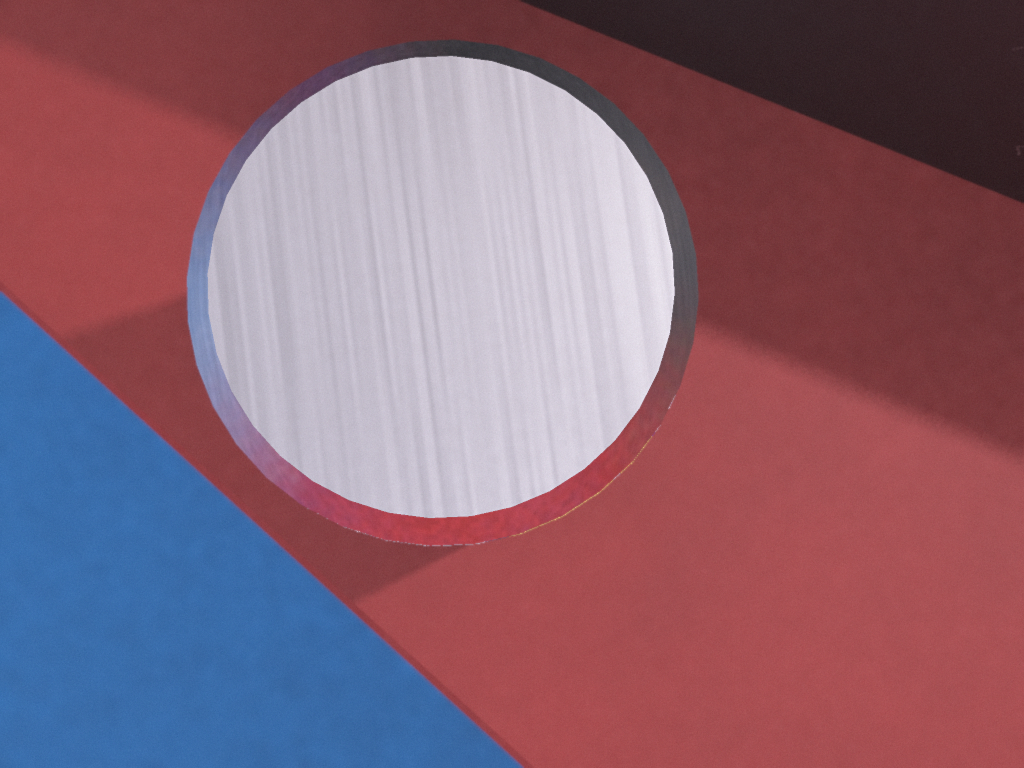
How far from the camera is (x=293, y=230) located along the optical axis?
0.169m

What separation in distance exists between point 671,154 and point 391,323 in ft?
0.443

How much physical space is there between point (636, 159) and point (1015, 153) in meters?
0.127

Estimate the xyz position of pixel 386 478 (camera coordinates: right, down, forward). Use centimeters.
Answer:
(-1.7, 1.3, 16.6)

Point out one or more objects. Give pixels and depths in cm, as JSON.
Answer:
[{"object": "can", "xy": [442, 292], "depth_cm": 16.8}]

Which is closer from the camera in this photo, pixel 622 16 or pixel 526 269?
pixel 526 269

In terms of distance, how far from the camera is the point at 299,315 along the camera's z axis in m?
0.168

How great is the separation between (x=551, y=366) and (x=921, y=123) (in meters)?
0.138

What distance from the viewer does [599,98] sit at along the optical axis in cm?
17.3

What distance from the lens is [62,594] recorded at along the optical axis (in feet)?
3.484

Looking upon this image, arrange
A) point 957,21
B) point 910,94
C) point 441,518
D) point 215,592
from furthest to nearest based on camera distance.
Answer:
point 215,592 > point 910,94 > point 957,21 > point 441,518

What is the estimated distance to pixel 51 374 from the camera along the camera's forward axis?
3.541ft

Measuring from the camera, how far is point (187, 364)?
278 mm

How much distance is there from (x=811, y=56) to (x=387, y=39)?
10.0 centimetres

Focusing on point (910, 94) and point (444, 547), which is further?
point (444, 547)

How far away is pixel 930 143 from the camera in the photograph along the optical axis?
26.9 centimetres

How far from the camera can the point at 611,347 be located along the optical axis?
167 millimetres

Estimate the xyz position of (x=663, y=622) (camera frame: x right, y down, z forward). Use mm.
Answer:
(35, 55, 272)
